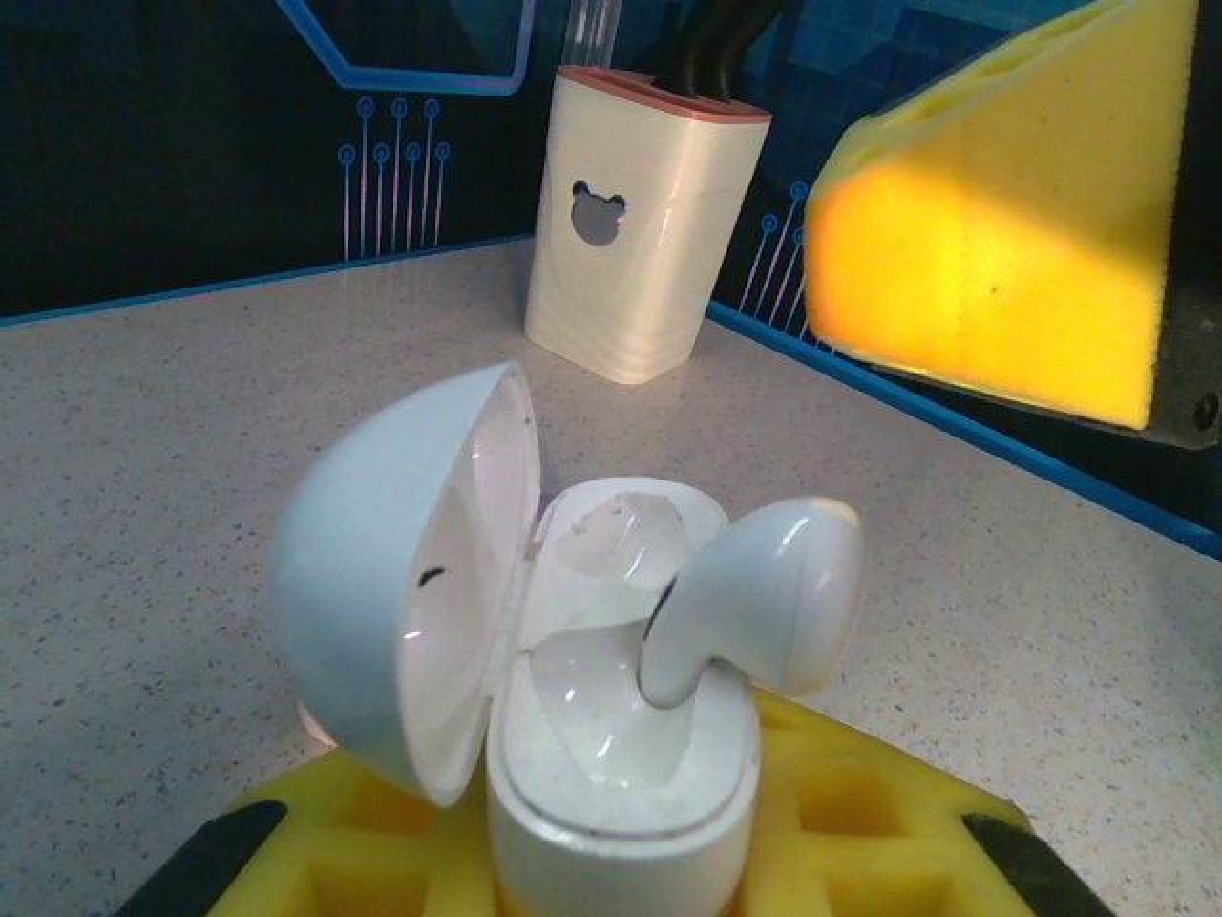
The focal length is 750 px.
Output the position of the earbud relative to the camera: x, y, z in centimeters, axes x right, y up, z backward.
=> (1.1, -1.0, -5.2)
